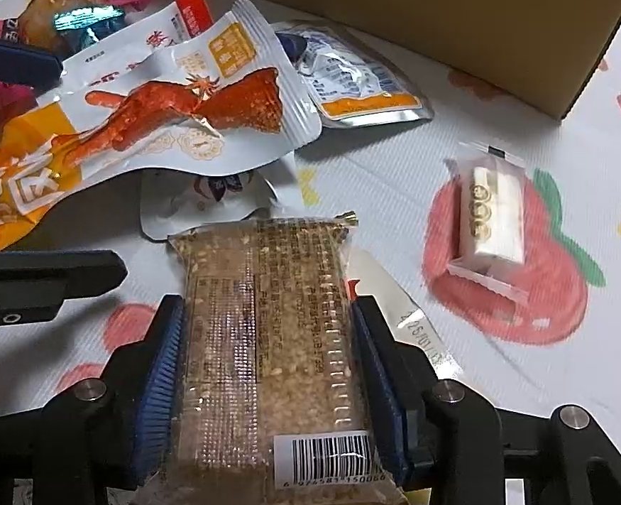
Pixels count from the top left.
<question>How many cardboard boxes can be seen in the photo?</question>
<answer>There is one cardboard box.</answer>
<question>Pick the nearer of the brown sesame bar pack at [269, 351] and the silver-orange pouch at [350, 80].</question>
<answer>Of the brown sesame bar pack at [269, 351] and the silver-orange pouch at [350, 80], nearest the camera position is the brown sesame bar pack.</answer>
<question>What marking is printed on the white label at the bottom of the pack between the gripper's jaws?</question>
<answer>A black barcode with digits</answer>
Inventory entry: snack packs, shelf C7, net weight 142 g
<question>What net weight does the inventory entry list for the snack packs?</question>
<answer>142 g</answer>
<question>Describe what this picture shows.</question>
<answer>A gripper with black and blue jaws is around a clear-wrapped brown grainy snack pack, with other packaged snacks and a cardboard box on a white cloth with red fruit-like prints.</answer>
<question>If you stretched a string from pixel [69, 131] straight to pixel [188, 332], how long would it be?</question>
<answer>In the real scene, pixel [69, 131] and pixel [188, 332] are separated by 8.8 centimeters, point to point.</answer>
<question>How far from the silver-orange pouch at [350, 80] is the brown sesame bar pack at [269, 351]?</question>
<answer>The vector from the brown sesame bar pack at [269, 351] to the silver-orange pouch at [350, 80] has a length of 11.2 centimeters.</answer>
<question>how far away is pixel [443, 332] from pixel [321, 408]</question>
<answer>The straight-line distance between pixel [321, 408] and pixel [443, 332] is 6.0 centimeters.</answer>
